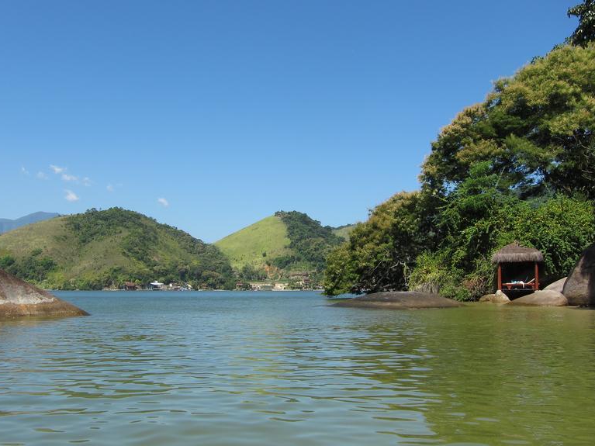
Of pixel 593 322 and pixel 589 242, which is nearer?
pixel 593 322

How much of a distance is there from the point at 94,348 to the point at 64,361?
244 cm

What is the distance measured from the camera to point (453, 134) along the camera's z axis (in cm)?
4600

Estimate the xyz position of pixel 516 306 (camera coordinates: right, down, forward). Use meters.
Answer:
(11.49, 4.41, 32.52)

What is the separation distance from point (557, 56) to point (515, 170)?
8.81 m

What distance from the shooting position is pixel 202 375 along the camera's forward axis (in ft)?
30.9

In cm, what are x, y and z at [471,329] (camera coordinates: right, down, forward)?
(503, 308, 1784)

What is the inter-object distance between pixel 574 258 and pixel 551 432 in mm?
35290

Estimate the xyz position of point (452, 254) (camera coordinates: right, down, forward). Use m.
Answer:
(10.79, 2.22, 42.86)

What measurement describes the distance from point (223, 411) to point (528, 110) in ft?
140

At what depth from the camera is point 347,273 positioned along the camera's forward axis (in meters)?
57.4

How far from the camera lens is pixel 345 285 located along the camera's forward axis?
58.5 metres

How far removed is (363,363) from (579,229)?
100 feet

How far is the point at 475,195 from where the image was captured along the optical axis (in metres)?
41.1

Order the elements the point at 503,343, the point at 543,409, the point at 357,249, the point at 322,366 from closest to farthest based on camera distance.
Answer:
the point at 543,409, the point at 322,366, the point at 503,343, the point at 357,249

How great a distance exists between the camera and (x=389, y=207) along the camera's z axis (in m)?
55.5

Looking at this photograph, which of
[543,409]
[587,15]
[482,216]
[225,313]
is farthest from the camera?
[482,216]

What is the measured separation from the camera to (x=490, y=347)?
12922mm

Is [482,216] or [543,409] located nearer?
[543,409]

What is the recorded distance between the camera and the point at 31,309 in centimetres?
2339

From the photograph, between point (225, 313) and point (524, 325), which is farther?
point (225, 313)

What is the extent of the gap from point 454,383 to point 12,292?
1950 cm

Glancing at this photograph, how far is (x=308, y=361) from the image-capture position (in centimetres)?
1114
